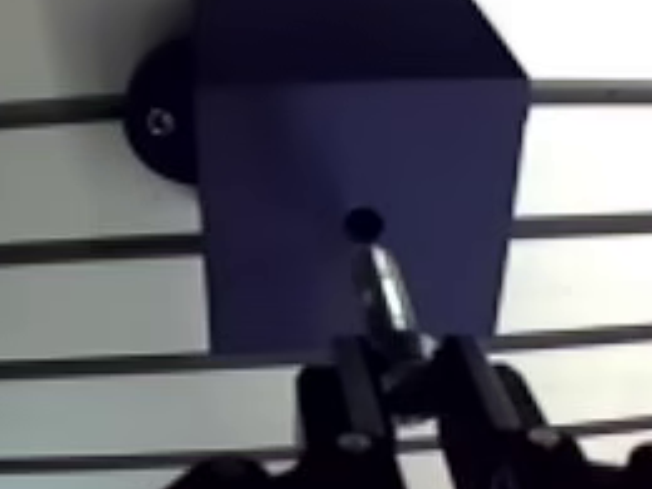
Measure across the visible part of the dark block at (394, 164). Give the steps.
Actual span: about 7.2 cm
Edge pixels: (202, 168), (516, 162)
Apparent span = sqrt((516 - 202)^2 + (168 - 162)^2) = 314 px
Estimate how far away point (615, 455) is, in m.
0.382
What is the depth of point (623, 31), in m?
0.268
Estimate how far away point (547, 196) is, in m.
0.303
